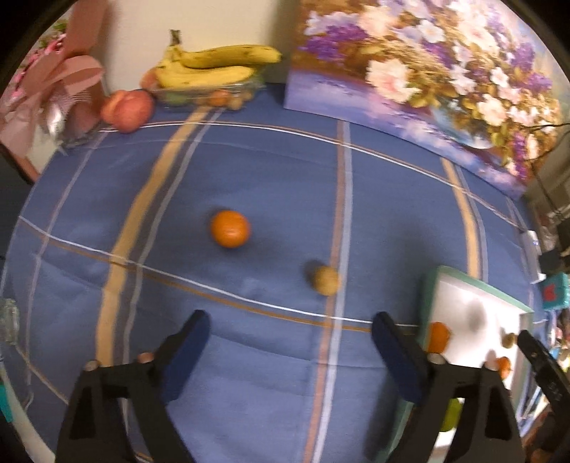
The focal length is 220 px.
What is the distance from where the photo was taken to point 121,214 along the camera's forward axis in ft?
0.669

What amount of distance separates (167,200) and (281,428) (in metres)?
0.262

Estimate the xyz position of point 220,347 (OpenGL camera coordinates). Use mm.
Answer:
(-59, -85, -172)

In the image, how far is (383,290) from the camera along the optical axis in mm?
205

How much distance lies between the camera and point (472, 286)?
19.9 centimetres

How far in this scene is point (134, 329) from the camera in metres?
0.165

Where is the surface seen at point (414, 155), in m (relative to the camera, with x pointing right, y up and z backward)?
(0.204, 0.153, -0.286)

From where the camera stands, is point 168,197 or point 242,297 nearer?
point 242,297

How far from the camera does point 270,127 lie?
10.67 inches

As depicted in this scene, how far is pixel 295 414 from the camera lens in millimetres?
156

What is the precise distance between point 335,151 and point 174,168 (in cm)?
20.8

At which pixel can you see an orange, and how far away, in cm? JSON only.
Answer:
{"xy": [230, 228], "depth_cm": 18.5}

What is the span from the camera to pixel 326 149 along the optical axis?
0.263 m

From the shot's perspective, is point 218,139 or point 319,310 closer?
point 319,310

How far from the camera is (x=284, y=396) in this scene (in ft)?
0.531

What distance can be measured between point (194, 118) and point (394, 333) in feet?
1.189
